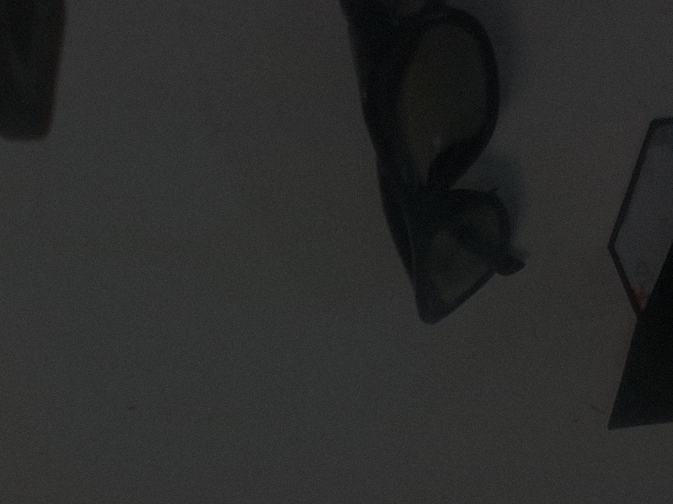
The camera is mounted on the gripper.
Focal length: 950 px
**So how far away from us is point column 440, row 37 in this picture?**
11.3 in

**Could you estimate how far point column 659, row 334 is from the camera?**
14.5 in

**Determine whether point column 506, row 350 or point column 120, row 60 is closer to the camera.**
point column 120, row 60

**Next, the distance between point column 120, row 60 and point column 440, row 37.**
3.8 in

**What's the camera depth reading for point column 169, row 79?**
11.8 in

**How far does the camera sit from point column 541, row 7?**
11.7 in

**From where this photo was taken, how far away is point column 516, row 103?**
12.9 in

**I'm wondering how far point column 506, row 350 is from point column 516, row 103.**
6.0 in

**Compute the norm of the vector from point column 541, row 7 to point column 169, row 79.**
4.7 in

